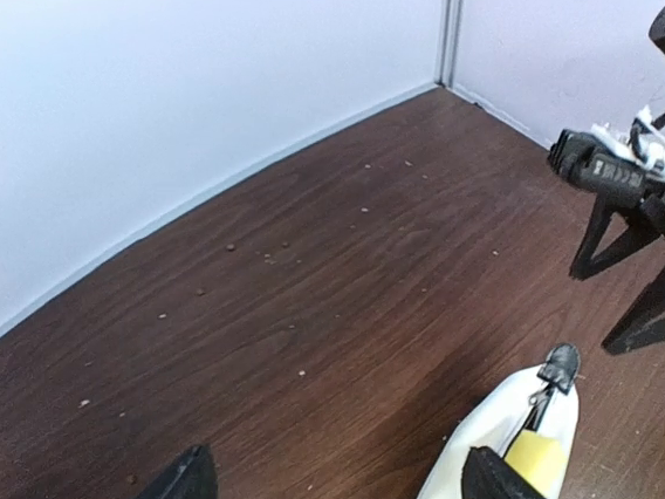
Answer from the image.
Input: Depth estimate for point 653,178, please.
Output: 16.2 cm
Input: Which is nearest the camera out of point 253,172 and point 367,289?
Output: point 367,289
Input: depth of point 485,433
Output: 24.8 cm
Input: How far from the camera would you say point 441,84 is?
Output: 73.4 cm
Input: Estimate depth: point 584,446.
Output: 29.9 cm
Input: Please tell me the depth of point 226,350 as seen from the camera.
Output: 39.5 cm
